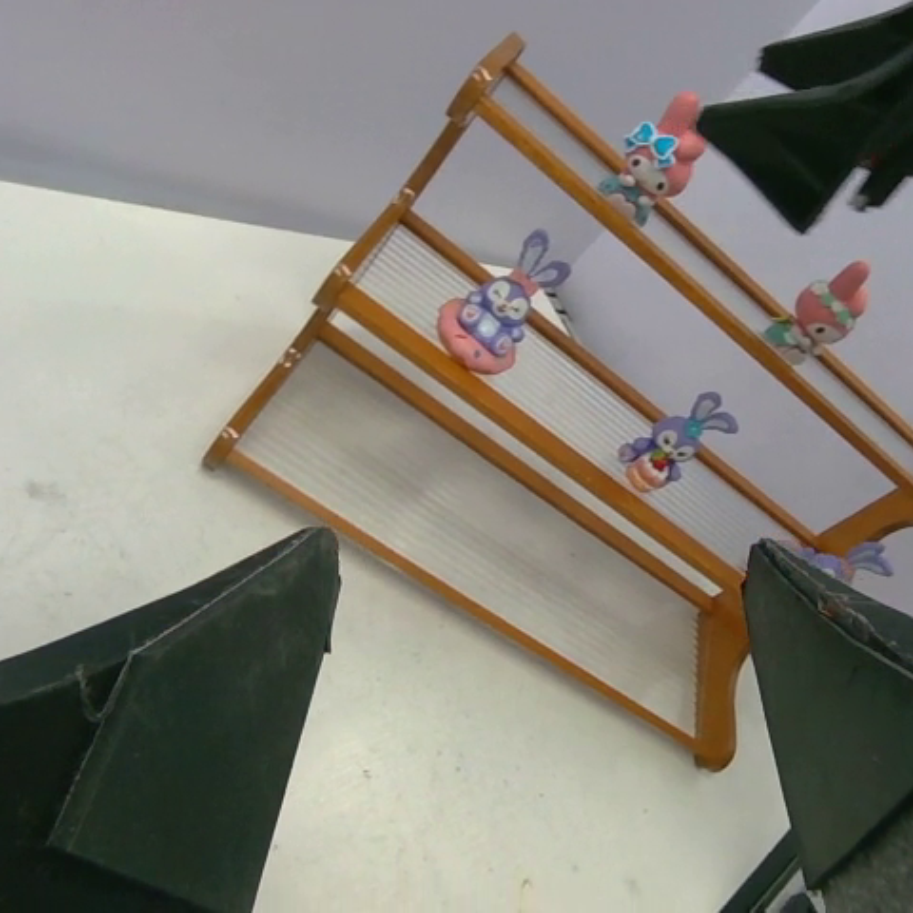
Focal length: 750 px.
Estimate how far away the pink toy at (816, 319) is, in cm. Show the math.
Actual span ≈ 7.7 cm
Endpoints: (781, 355), (869, 268)
Apparent span = √((869 − 781)² + (355 − 268)²) = 124 px
Distance from the camera = focal length × actual span / apparent span = 750 × 7.7 / 124 = 46.6 cm
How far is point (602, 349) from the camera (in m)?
1.02
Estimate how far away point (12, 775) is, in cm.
6.1
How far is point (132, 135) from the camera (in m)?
0.59
